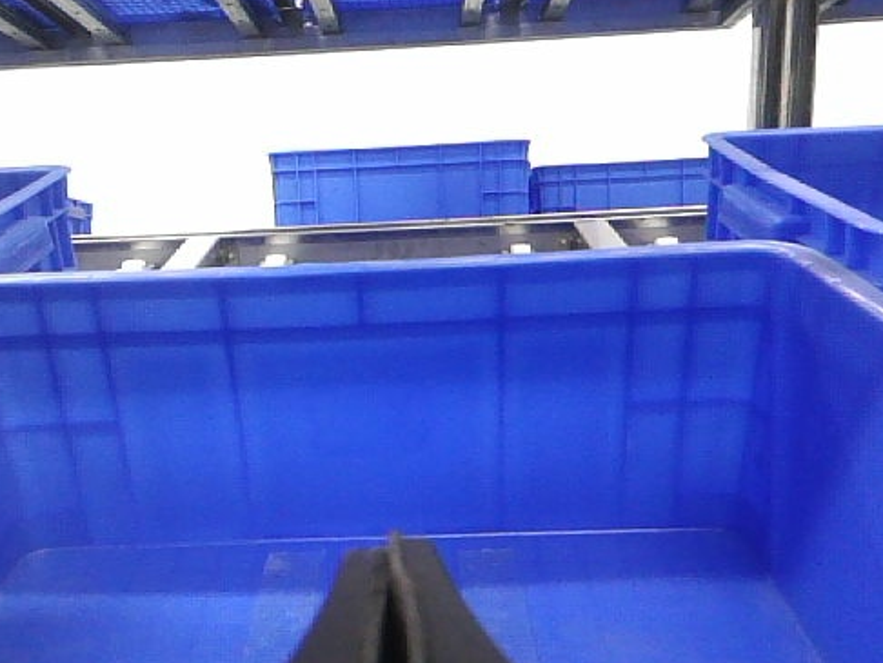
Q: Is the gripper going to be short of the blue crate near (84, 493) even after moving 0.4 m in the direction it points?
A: no
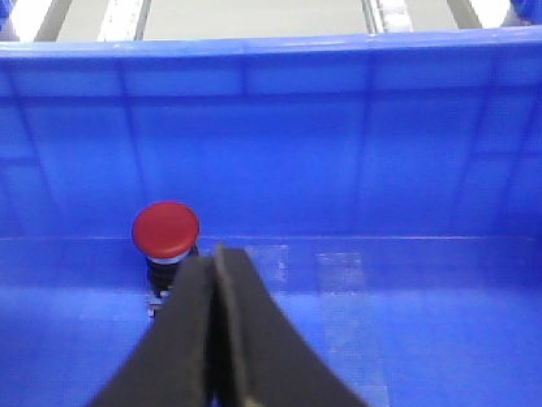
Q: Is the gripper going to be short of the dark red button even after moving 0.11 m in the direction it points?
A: yes
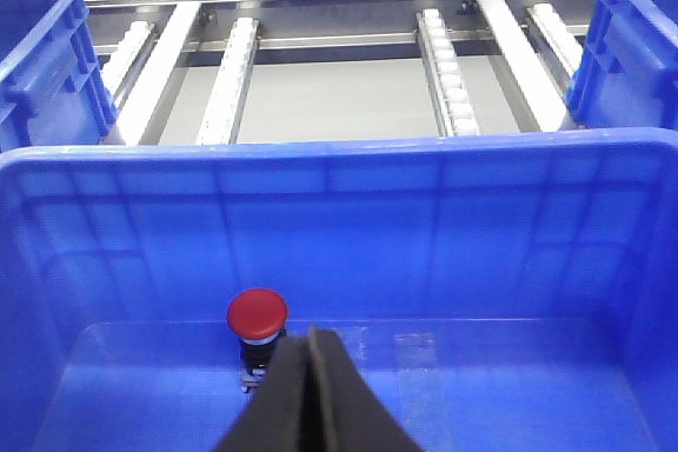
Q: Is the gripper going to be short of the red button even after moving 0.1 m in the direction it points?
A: yes
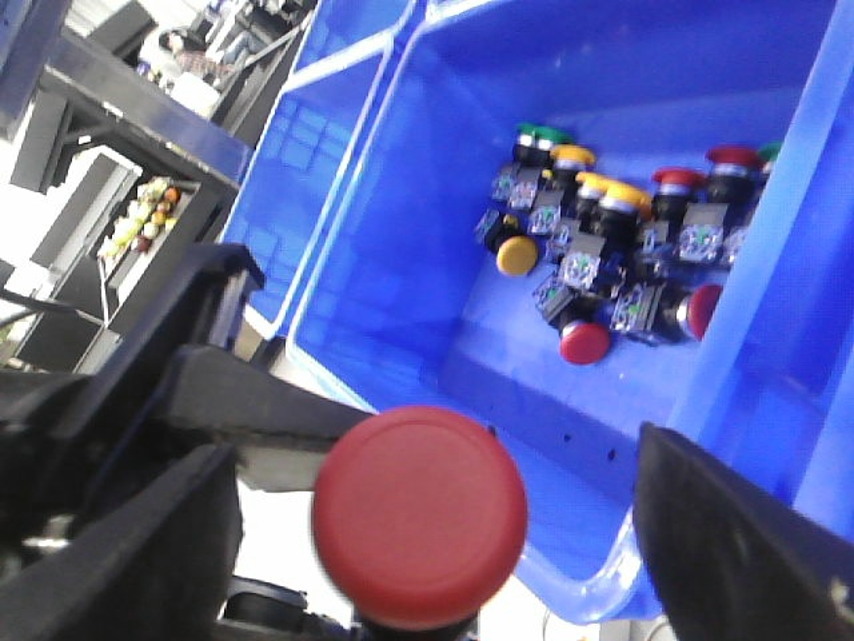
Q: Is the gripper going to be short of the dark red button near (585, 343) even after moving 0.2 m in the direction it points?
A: yes
